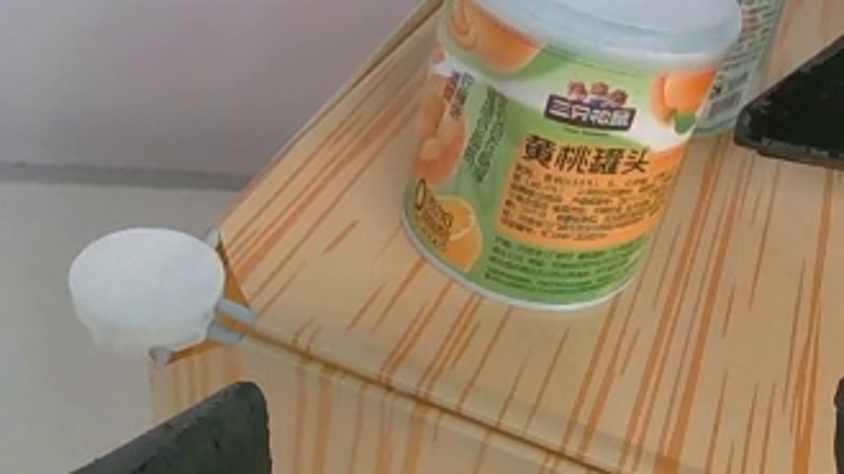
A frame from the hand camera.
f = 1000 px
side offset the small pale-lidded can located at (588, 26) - 0.3 inches to the right
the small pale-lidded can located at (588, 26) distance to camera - 9.0 inches
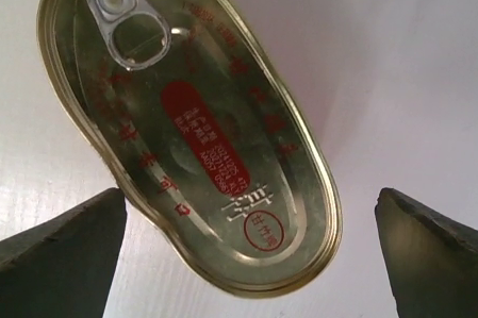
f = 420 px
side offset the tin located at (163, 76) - 1.2 inches to the left
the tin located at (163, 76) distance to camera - 5.8 inches
